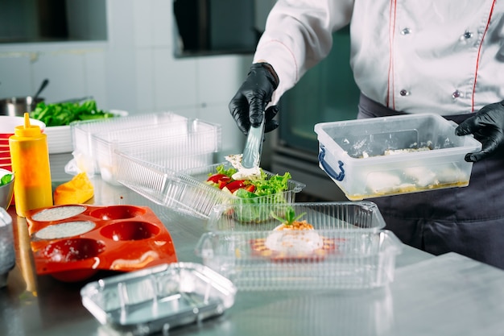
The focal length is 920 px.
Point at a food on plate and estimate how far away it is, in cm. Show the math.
Location: (68, 113)
Opposite edges: (30, 114), (115, 114)
Size in pixels = 115 - 30 = 85 px
Physical size ≈ 17.8 cm
Depth = focal length × physical size / size in pixels = 920 × 17.8 / 85 = 192.7 cm
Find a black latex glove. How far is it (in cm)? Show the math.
Location: (255, 99)
Opposite edges: (247, 134), (264, 63)
Size in pixels = √((264 - 247)² + (134 - 63)²) = 73 px
Physical size ≈ 12.9 cm
Depth = focal length × physical size / size in pixels = 920 × 12.9 / 73 = 162.6 cm
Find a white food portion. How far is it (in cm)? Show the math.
Location: (65, 230)
Opposite edges: (35, 234), (94, 225)
Size in pixels = √((94 - 35)² + (234 - 225)²) = 60 px
Physical size ≈ 8.6 cm
Depth = focal length × physical size / size in pixels = 920 × 8.6 / 60 = 131.9 cm
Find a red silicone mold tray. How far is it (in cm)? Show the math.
Location: (97, 240)
Opposite edges: (31, 240), (170, 240)
Size in pixels = 170 - 31 = 139 px
Physical size ≈ 19.3 cm
Depth = focal length × physical size / size in pixels = 920 × 19.3 / 139 = 127.7 cm
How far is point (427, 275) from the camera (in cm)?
126.2
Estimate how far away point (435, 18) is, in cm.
167.3
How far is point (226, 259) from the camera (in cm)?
121.4
